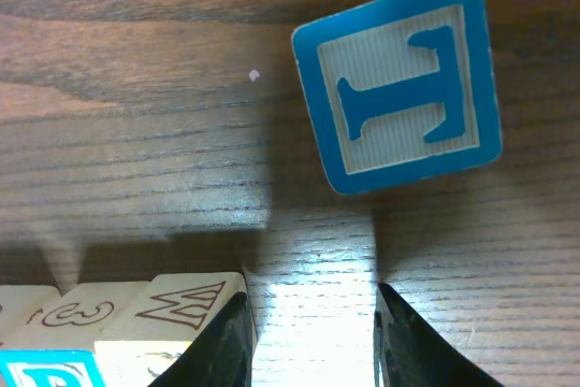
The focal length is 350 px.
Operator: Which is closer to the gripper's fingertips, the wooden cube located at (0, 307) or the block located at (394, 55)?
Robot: the block
